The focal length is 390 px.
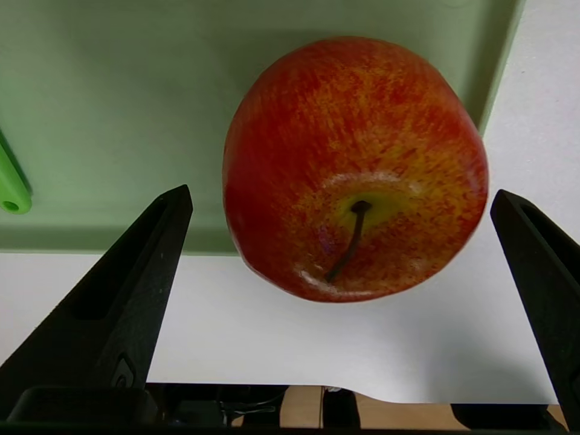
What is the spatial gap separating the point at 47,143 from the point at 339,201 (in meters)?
0.139

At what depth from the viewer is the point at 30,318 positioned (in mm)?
239

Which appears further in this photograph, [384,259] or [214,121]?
[214,121]

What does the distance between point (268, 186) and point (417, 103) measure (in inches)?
1.71

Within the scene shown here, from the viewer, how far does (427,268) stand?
0.117 m

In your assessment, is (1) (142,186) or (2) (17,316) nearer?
(1) (142,186)

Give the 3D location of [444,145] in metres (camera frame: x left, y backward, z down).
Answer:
(-0.039, -0.099, -0.018)

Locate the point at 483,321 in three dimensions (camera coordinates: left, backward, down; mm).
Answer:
(-116, -230, 62)

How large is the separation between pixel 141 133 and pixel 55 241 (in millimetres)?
74

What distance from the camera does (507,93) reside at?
0.156m

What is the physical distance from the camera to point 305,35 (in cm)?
14.6

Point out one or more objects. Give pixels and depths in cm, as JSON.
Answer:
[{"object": "apple", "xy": [354, 169], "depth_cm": 9.7}]

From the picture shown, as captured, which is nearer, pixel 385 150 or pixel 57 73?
pixel 385 150

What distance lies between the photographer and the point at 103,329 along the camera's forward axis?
7.6 centimetres

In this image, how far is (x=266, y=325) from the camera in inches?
9.35

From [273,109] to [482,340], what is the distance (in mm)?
213

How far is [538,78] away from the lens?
15.3 cm

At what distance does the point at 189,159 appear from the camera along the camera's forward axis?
0.175m
